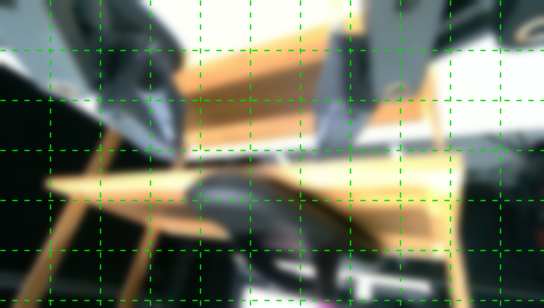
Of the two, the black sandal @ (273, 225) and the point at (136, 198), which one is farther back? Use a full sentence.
Of the pair the black sandal @ (273, 225) and the point at (136, 198), the one farther out is the point at (136, 198).

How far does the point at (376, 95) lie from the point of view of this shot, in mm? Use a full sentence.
The distance between the camera and the point at (376, 95) comes out to 68 millimetres.

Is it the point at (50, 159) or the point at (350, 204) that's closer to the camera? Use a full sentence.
The nearer to the camera, of the point at (50, 159) and the point at (350, 204), is the point at (350, 204).

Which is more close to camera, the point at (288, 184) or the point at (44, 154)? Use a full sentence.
Checking the point at (288, 184) against the point at (44, 154), the one with less depth is the point at (288, 184).

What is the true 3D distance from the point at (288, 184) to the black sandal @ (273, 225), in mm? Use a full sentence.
Measured in 3D, the distance from the point at (288, 184) to the black sandal @ (273, 225) is 31 millimetres.

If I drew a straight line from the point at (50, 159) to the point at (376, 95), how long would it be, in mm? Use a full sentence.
A straight line from the point at (50, 159) to the point at (376, 95) would be 1241 millimetres long.

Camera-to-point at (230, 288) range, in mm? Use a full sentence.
The point at (230, 288) appears at a camera distance of 1435 millimetres.

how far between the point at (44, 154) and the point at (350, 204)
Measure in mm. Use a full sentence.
A straight line from the point at (44, 154) to the point at (350, 204) would be 1150 millimetres long.

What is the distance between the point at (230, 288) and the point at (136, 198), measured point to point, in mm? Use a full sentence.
The distance from the point at (230, 288) to the point at (136, 198) is 1255 millimetres.

